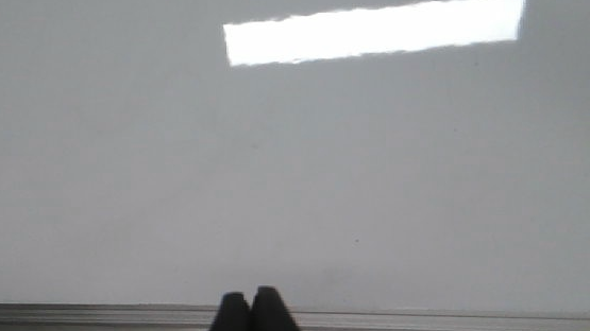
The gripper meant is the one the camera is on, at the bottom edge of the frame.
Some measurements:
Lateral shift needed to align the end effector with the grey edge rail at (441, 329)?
Just about 3.5 inches right.
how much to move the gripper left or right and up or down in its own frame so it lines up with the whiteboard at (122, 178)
It's 2.8 inches left and 1.1 inches down in the gripper's frame.
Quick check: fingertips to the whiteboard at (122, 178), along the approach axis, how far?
Around 7.0 inches forward.
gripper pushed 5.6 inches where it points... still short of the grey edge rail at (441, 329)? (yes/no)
No.
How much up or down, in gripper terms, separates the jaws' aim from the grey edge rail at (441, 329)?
Should be 3.1 inches down.
